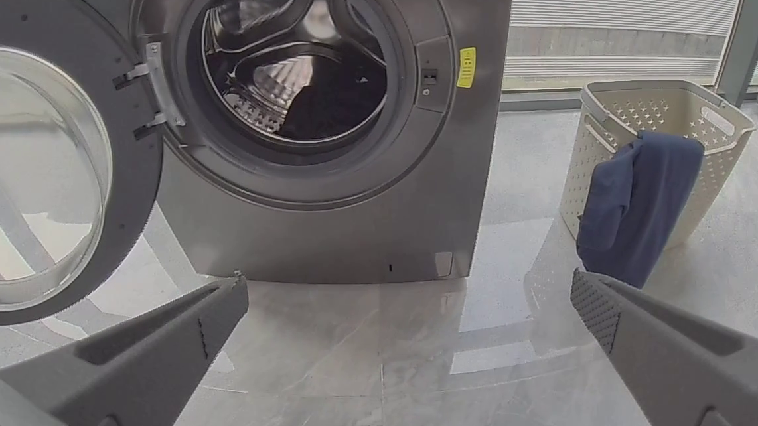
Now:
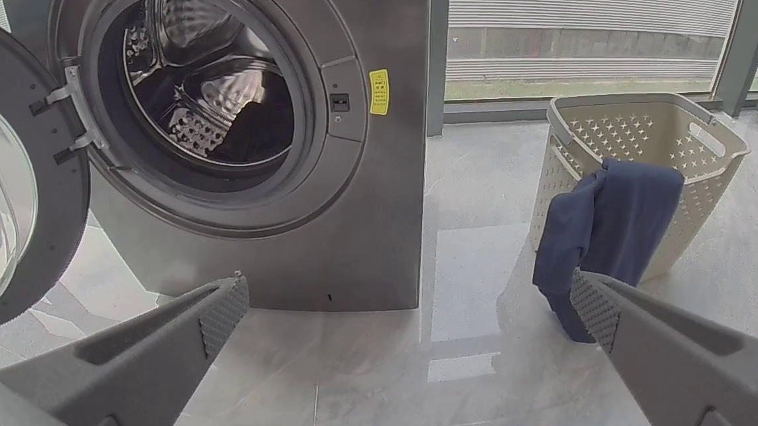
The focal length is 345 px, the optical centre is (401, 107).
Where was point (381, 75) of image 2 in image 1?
[470, 52]
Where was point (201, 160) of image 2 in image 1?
[272, 137]
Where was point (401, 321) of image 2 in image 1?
[454, 289]
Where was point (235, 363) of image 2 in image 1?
[296, 337]
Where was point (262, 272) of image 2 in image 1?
[325, 245]
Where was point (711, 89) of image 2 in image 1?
[714, 83]
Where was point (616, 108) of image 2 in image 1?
[637, 93]
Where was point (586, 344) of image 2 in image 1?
hidden
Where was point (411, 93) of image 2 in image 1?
[492, 68]
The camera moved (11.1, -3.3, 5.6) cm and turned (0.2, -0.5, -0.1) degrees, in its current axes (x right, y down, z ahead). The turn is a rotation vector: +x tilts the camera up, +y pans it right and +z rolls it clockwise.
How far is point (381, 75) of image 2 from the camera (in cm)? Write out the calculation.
Same point in image 1: (470, 52)
Lens distortion: small
With the camera's turn undone = (470, 52) rotated by (-0.2, 0.5, 0.1) degrees = (473, 53)
Parallax in x = 473 - 381 = 92 px
Pixels from centre = 473 - 401 = 72 px
Depth = (focal length * move right - pixels from centre * move ahead) / parallax = (345 * 11.1 - 72 * 5.6) / 92 = (3829.5 - 403.2) / 92 = 3426.3 / 92 = 37.2 cm
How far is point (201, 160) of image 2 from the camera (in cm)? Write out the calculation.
Same point in image 1: (272, 137)
Lens distortion: too large to triangulate
Estimated depth ≈ 51.0 cm
